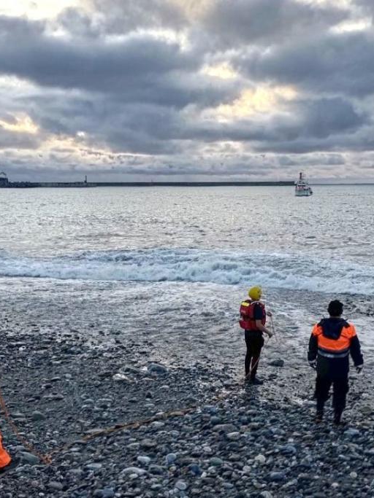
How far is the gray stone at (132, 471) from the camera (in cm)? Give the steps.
Opposite edges: (122, 470), (146, 471)
Actual size ~ 34.6 cm
Apparent size = sqrt((146 - 122)**2 + (471 - 470)**2) = 24 px
Focal length ~ 510 px
Distance = focal length * actual size / apparent size = 510 * 34.6 / 24 = 735.2 cm
